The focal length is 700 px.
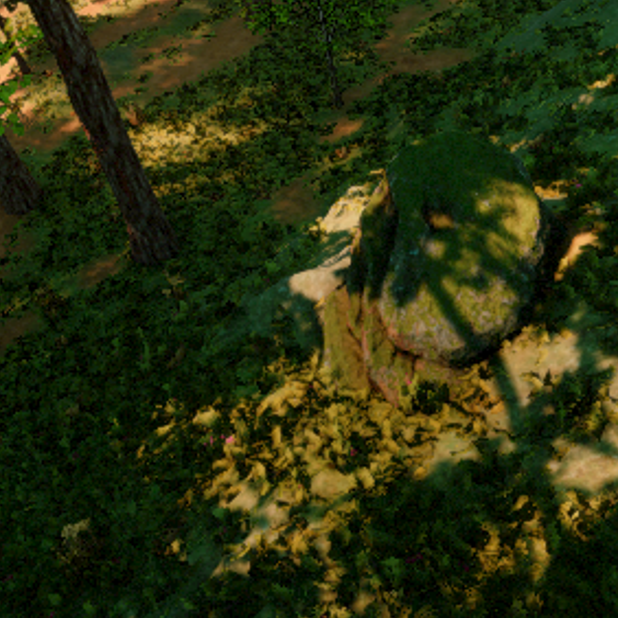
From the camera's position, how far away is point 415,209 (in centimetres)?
1002

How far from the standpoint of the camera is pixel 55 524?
1177 cm

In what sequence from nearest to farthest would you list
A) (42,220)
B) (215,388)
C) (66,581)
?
(66,581)
(215,388)
(42,220)

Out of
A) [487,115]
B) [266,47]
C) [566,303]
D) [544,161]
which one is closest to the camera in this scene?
[566,303]

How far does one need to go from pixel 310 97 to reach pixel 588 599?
60.9 feet

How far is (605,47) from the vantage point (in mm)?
16620

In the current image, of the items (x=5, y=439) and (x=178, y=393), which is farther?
(x=5, y=439)

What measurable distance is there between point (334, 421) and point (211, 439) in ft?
6.47

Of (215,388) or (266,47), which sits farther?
(266,47)

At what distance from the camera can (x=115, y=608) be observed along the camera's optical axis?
974cm

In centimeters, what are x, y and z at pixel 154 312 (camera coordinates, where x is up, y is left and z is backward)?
(0, 350, -1566)

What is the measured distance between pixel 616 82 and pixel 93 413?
476 inches

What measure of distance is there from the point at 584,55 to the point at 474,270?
1041 centimetres

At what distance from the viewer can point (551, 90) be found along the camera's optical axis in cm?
1521

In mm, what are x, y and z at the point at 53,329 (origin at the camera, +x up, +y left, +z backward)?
(-436, 6246, -16892)

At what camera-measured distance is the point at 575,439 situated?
8021 mm

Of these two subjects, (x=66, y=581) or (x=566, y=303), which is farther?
(x=66, y=581)

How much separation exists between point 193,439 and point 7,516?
12.4 ft

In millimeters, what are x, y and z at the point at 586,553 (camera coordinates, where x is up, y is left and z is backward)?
(-2076, -2410, -6928)

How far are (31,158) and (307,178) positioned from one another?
10.7 metres

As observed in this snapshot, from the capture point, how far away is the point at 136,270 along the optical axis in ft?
59.3

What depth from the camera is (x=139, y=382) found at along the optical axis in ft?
43.3

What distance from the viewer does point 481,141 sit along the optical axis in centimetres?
1013
